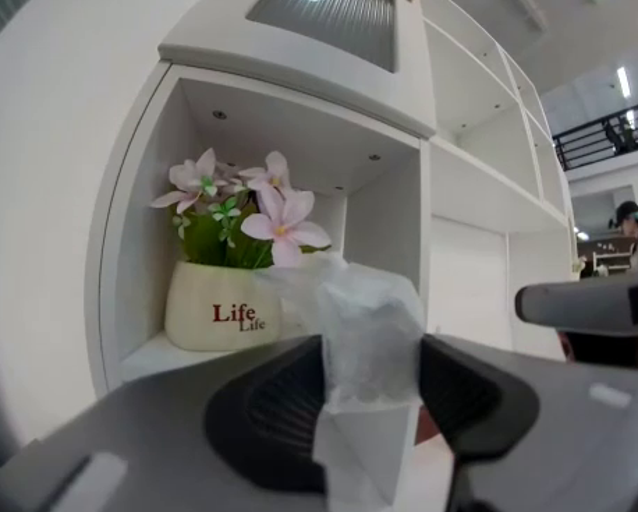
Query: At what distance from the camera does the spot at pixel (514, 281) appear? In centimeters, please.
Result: 58.2 centimeters.
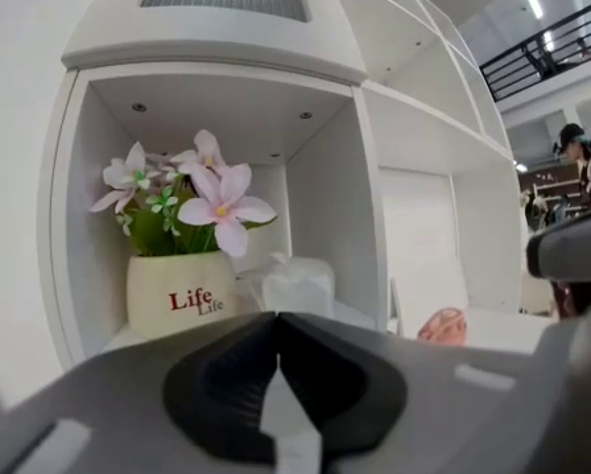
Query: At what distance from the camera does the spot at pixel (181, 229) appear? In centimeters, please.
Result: 16.0 centimeters.
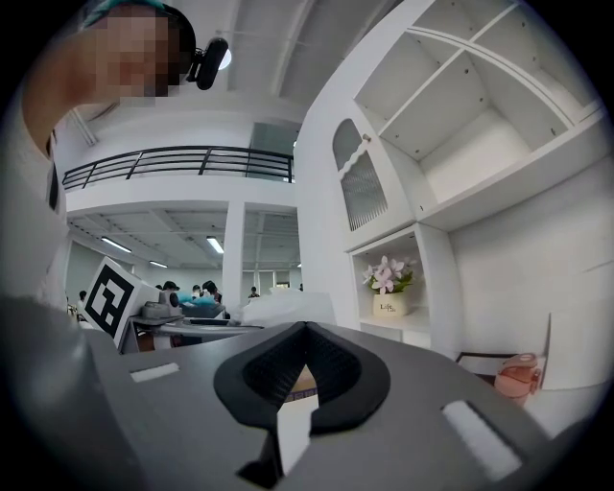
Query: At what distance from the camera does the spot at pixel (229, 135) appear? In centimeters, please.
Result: 252.1 centimeters.
